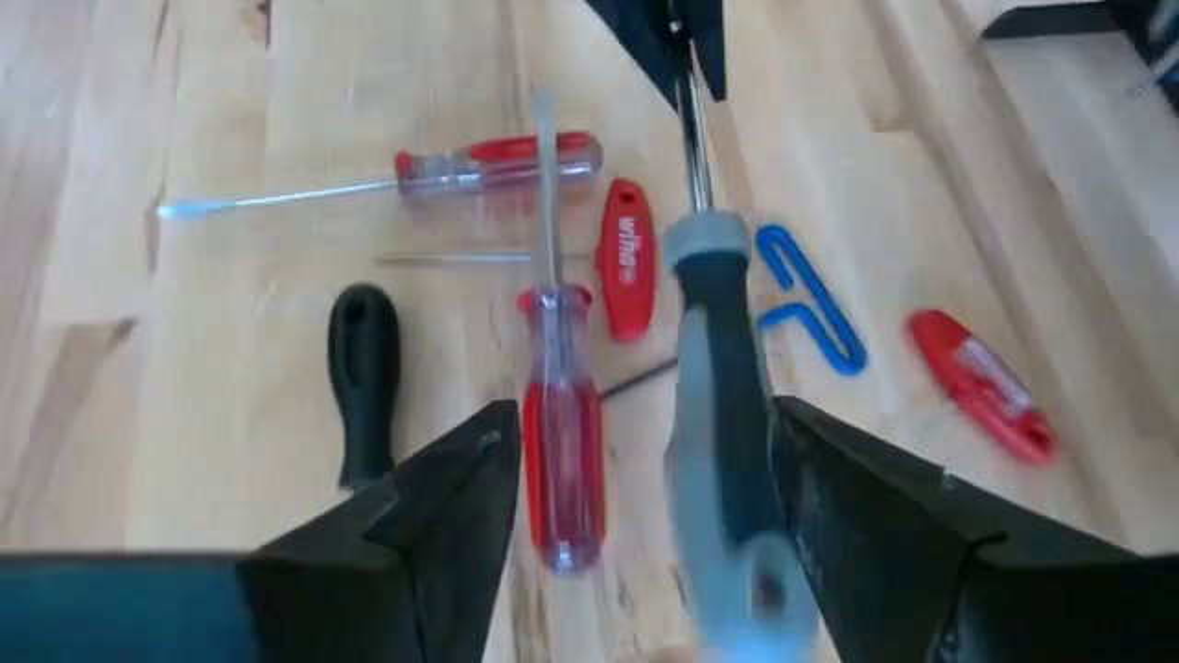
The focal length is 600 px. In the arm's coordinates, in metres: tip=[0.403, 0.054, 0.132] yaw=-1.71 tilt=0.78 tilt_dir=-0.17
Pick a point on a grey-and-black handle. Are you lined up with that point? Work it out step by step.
Grey-and-black handle: at (724, 406)
Going straight down, the gripper lands at: (605, 512)
Gap right in the image ≈ 0.018 m
Gap up in the image ≈ 0.008 m
Image right, in the arm's axes = (cos(yaw), sin(yaw)) = (cos(-1.71), sin(-1.71)) = (-0.139, -0.990)
Image up, in the arm's axes = (-sin(yaw), cos(yaw)) = (0.990, -0.139)
Move = gap right × image right + gap up × image up = 0.018 × (-0.139, -0.990) + 0.008 × (0.990, -0.139) = (0.005, -0.019) m
New position = tip + move = (0.403, 0.054) + (0.005, -0.019) = (0.408, 0.035) m
Length of the move = √(0.005² + (-0.019)²) = 0.01965 m
Lined up (within 0.02 m)? 0.01965 < 0.02, so yes
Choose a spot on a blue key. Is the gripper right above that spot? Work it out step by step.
Blue key: at (809, 293)
Going straight down, the gripper lands at: (605, 512)
Gap right in the image ≈ 0.096 m
Gap up in the image ≈ 0.099 m
Image right, in the arm's axes = (cos(yaw), sin(yaw)) = (cos(-1.71), sin(-1.71)) = (-0.139, -0.990)
Image up, in the arm's axes = (-sin(yaw), cos(yaw)) = (0.990, -0.139)
Move = gap right × image right + gap up × image up = 0.096 × (-0.139, -0.990) + 0.099 × (0.990, -0.139) = (0.085, -0.109) m
New position = tip + move = (0.403, 0.054) + (0.085, -0.109) = (0.488, -0.055) m
Length of the move = √(0.085² + (-0.109)²) = 0.138 m
Lined up (within 0.02 m)? 0.138 ≥ 0.02, so no
